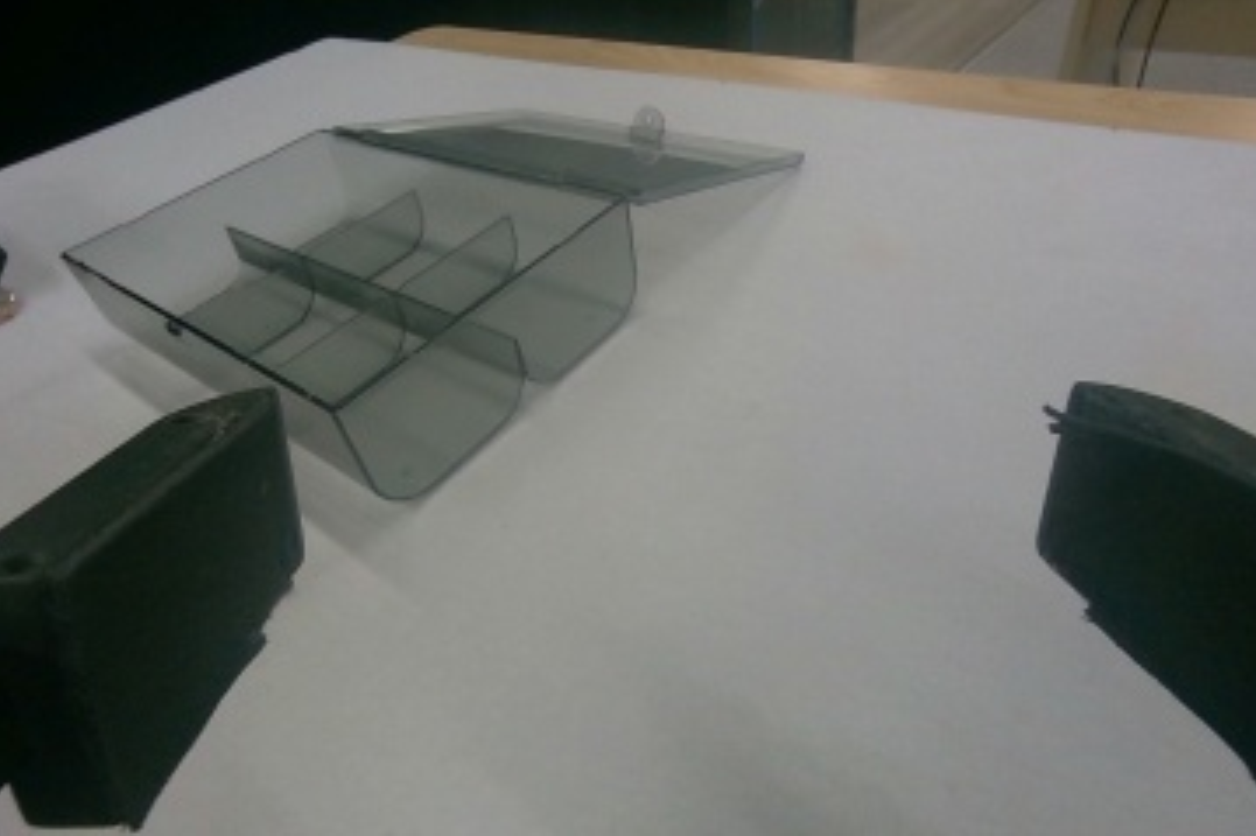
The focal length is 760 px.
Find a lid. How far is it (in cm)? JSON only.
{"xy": [638, 162], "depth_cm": 37.0}
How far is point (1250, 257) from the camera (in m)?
0.25
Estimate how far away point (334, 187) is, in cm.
36.0
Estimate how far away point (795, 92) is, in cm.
41.0
